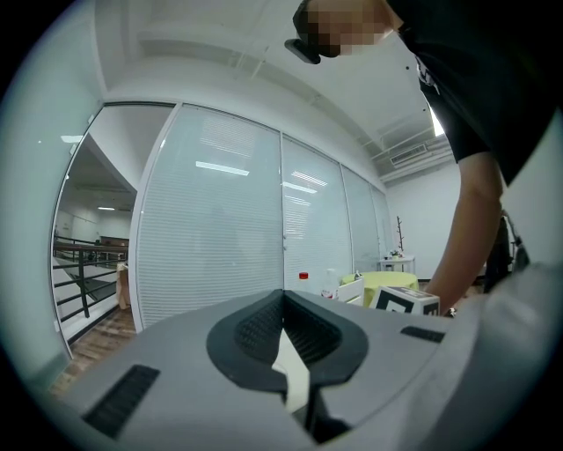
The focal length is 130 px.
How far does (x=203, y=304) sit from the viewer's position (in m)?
0.779

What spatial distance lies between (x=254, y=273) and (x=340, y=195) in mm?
1570

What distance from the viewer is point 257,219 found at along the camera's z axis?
1.099m

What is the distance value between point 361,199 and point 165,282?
2812mm

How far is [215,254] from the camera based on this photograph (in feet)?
2.927

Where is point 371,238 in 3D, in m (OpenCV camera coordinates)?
(1.680, 0.247, 2.156)

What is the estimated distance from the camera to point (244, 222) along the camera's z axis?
103.9cm

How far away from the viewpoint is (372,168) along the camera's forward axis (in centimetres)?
279.5

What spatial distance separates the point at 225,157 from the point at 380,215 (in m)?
3.117

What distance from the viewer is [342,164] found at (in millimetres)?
1995

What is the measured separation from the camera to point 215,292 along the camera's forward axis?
83.8 cm

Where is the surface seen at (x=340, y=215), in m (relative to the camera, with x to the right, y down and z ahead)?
(0.831, -0.131, 1.727)

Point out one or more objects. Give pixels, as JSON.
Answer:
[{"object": "full-height glass partition", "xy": [211, 221]}, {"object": "ceiling vent", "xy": [408, 156]}, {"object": "railing", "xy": [84, 265]}]

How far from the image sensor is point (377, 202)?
258.2 centimetres

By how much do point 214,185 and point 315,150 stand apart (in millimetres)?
1447

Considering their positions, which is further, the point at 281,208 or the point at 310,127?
the point at 310,127

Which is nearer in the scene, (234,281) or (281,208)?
(234,281)

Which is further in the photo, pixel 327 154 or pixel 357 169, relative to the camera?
pixel 357 169
